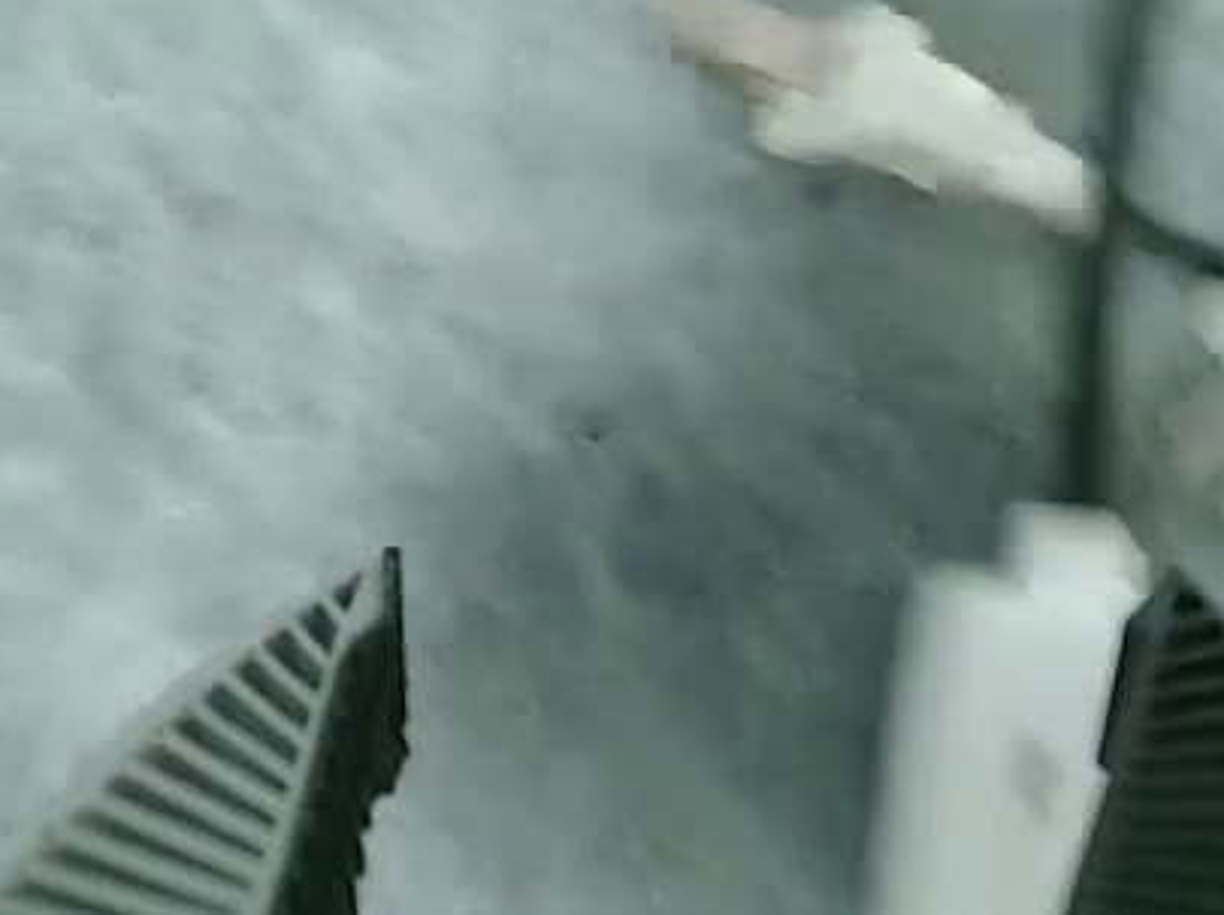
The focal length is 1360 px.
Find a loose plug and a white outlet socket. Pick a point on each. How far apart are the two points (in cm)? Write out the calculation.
Loose plug: pixel (884, 110), depth ≈ 13.9 cm
White outlet socket: pixel (980, 789), depth ≈ 13.6 cm
Gap in the image plane ≈ 6.9 cm
Depth gap = 13.9 - 13.6 = 0.3 cm
Straight-line distance = √(gap in the image plane² + depth gap²) = √(6.9² + 0.3²) = 6.9 cm
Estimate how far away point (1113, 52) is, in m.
0.162
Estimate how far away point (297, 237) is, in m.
0.154
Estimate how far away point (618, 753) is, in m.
0.150
